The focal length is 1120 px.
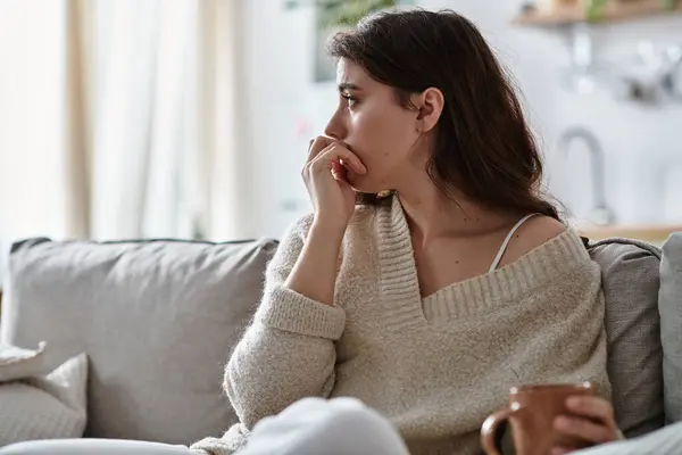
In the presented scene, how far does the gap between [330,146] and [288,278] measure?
9.5 inches

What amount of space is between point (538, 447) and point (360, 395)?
21.3 inches

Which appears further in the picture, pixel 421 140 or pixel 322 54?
pixel 322 54

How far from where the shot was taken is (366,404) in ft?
5.92

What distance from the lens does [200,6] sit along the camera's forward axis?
4.29 metres

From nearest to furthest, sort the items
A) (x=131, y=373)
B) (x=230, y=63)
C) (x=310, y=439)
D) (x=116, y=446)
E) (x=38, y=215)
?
(x=310, y=439), (x=116, y=446), (x=131, y=373), (x=38, y=215), (x=230, y=63)

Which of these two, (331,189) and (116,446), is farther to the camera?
(331,189)

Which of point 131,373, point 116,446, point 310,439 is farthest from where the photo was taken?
point 131,373

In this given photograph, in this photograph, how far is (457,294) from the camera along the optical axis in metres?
1.81

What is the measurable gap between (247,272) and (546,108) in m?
2.55

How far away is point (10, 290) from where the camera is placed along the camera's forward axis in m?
2.49

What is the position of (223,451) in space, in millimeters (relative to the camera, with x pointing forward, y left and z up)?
(1814, 191, -363)

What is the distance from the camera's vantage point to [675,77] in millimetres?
4215

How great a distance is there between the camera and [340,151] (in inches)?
74.5

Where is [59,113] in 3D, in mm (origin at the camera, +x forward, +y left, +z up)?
(3666, 924, 375)

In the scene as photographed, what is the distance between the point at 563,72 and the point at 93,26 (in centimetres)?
184

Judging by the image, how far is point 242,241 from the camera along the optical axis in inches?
91.5

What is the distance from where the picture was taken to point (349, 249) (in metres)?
1.94

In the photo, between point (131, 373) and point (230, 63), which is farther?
point (230, 63)

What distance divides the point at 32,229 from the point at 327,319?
2077 mm

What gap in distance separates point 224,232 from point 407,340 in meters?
2.72

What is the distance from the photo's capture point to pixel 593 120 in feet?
14.4

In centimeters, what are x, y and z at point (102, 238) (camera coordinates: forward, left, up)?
(380, 81, -4)
